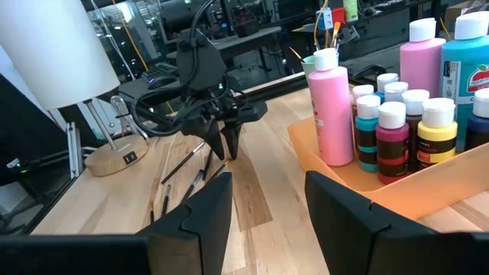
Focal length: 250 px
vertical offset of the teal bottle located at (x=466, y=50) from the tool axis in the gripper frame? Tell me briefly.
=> It's 5.1 centimeters up in the gripper's frame.
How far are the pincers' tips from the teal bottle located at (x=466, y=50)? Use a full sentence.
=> The teal bottle located at (x=466, y=50) is located 29.8 centimeters from the end effector's fingertips.
